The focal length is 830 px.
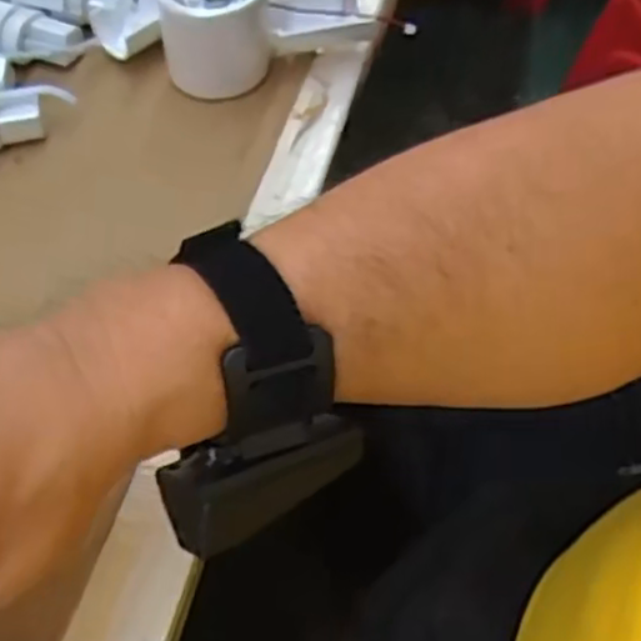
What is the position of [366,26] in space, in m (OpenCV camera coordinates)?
(0.024, -0.160, 0.451)

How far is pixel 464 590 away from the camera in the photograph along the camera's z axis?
0.41 metres

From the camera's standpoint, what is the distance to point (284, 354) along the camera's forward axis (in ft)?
0.80

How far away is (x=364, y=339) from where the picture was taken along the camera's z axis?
254 mm

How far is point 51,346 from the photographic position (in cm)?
22.7

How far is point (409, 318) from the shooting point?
0.26 metres

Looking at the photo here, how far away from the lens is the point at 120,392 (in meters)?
0.23

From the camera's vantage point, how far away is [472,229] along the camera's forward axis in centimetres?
26.2

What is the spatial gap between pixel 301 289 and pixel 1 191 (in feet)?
0.75

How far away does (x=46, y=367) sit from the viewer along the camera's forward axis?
0.22 m

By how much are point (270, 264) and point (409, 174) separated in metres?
0.05

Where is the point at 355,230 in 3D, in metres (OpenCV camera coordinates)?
(0.010, -0.028, 0.256)

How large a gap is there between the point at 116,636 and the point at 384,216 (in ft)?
0.58

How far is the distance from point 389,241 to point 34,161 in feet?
0.80

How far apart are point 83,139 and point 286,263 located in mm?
223

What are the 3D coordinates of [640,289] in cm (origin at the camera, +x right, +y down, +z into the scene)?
(9.7, -1.1, 27.4)

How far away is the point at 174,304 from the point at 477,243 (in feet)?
0.31

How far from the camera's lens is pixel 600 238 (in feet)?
0.87
